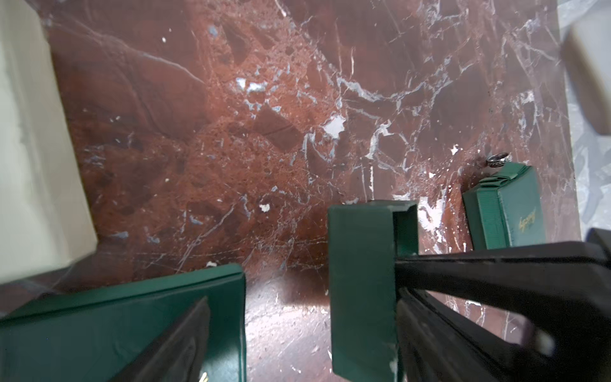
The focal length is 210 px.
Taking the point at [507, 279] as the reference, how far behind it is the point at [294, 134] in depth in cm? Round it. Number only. 7
